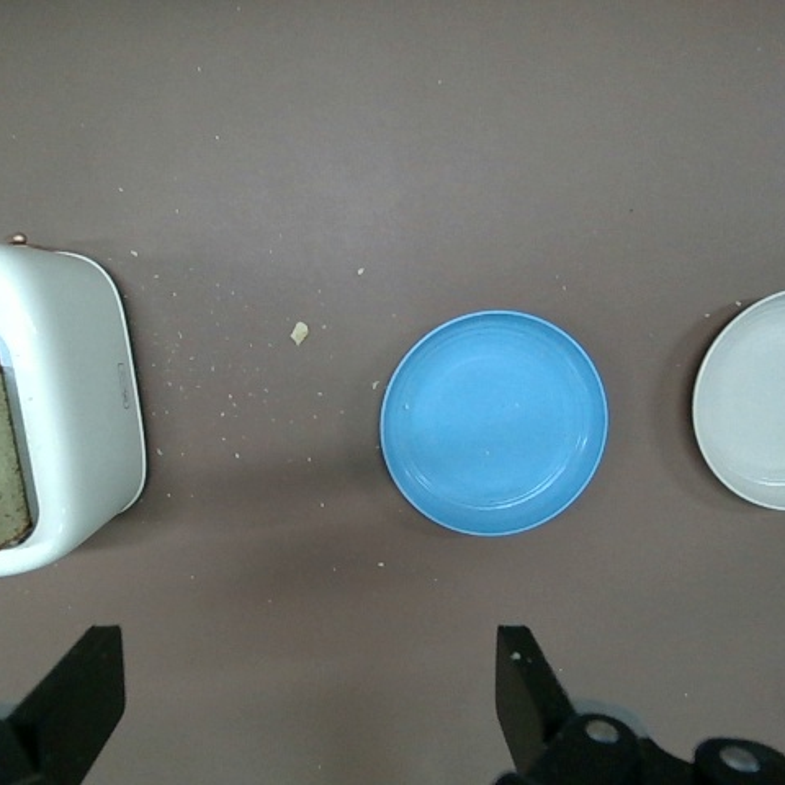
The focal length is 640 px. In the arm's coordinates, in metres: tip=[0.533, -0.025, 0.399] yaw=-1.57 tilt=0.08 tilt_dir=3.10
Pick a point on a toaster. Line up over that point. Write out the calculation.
Toaster: at (71, 394)
Going straight down, the gripper lands at: (342, 394)
Offset right in the image ≈ -0.180 m
Offset up in the image ≈ 0.025 m
Image right, in the arm's axes = (cos(yaw), sin(yaw)) = (cos(-1.57), sin(-1.57)) = (0.001, -1.000)
Image up, in the arm's axes = (-sin(yaw), cos(yaw)) = (1.000, 0.001)
Move = offset right × image right + offset up × image up = -0.180 × (0.001, -1.000) + 0.025 × (1.000, 0.001) = (0.025, 0.180) m
Target = tip + move = (0.533, -0.025) + (0.025, 0.180) = (0.558, 0.155) m
Distance to move = √(0.025² + 0.180²) = 0.182 m
Lined up already (within 0.02 m)? 0.182 ≥ 0.02, so no
